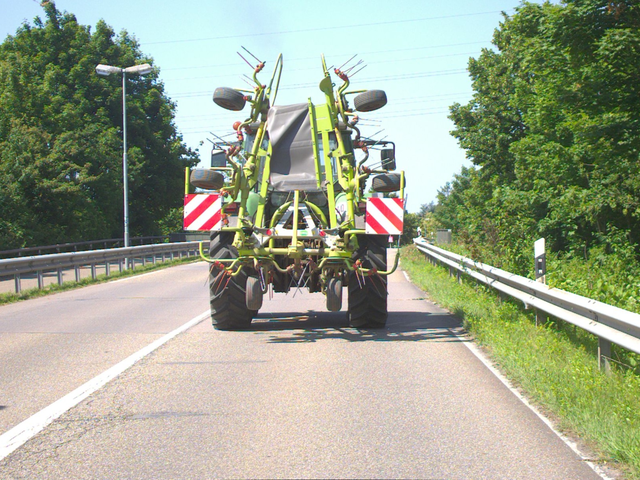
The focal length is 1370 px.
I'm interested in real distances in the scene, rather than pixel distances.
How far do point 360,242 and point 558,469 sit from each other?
10.4m

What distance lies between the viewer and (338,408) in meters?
10.8

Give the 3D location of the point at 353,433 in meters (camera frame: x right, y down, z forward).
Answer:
(0.23, 1.33, 9.46)

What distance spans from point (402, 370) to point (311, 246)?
305 centimetres

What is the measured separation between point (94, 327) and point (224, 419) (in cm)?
917

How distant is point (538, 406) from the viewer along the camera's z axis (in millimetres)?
10825

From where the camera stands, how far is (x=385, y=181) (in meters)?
15.8

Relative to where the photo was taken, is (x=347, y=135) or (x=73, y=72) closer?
(x=347, y=135)

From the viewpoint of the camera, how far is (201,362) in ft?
46.4

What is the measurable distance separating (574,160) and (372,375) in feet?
81.0

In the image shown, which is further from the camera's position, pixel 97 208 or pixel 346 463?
pixel 97 208

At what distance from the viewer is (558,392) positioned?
10677 millimetres

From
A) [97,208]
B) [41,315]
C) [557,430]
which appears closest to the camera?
[557,430]

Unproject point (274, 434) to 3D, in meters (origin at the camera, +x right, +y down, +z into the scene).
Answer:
(-0.31, 1.33, 9.47)

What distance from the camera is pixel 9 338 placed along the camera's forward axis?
1717 cm

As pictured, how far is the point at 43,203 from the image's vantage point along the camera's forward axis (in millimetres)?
53375

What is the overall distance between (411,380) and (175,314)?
9750mm

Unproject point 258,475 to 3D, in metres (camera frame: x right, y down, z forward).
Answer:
(-0.36, 1.37, 8.03)

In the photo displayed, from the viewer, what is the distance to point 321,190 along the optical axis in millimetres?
15141

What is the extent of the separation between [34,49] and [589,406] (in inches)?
2288

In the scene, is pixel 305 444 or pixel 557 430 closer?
pixel 305 444

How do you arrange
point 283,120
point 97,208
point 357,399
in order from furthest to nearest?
point 97,208 > point 283,120 > point 357,399

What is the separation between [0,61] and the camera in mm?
62431
